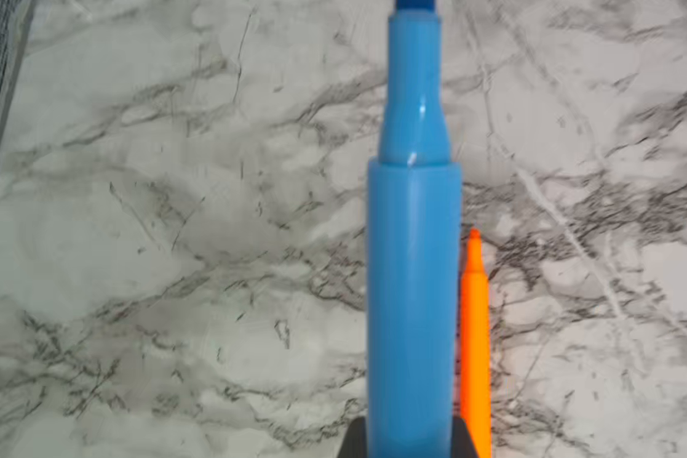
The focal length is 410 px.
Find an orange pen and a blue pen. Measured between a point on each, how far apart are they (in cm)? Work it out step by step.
Orange pen: pixel (475, 287), depth ≈ 23.1 cm
Blue pen: pixel (414, 174), depth ≈ 5.6 cm
Difference in the image plane ≈ 6.2 cm
Depth difference = 23.1 − 5.6 = 17.5 cm
Distance = √(difference in the image plane² + depth difference²) = √(6.2² + 17.5²) = 18.6 cm
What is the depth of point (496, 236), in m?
0.252
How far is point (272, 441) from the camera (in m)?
0.225
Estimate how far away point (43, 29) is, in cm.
32.4
